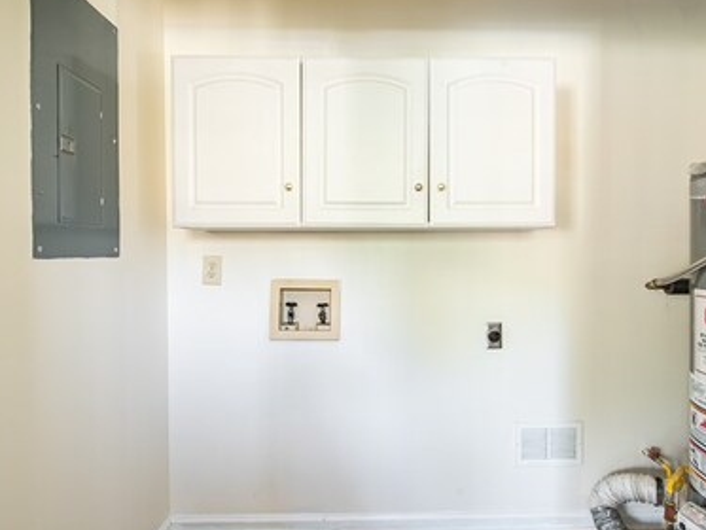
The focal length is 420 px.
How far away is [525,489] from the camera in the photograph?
1.76 meters

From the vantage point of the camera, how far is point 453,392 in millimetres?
1776

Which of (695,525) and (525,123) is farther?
(525,123)

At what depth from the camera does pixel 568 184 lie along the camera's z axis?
5.70ft

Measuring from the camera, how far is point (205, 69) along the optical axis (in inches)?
61.4

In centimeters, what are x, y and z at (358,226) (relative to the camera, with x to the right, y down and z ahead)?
(3, -15, 159)

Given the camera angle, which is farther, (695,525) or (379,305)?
(379,305)

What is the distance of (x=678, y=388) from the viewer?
1.72 m

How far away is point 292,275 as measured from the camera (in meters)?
1.80

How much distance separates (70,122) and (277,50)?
2.89ft

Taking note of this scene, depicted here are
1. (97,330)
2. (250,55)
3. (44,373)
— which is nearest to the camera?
(44,373)

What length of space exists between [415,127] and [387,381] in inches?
41.3

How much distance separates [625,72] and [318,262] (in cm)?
155

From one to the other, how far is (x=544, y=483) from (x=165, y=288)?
1820 millimetres

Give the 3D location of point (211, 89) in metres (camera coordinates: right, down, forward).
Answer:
(-0.52, -0.65, 1.56)

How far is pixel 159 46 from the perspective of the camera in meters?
1.73

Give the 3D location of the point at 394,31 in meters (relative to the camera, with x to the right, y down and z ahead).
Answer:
(0.19, -0.99, 1.73)

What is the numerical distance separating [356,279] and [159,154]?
3.16 feet

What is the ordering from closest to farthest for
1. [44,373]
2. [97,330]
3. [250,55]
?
[44,373]
[97,330]
[250,55]

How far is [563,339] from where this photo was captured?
1.75 m

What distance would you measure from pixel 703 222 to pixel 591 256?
52 centimetres

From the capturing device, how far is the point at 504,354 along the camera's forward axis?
1.76m

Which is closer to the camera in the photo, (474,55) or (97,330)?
(97,330)
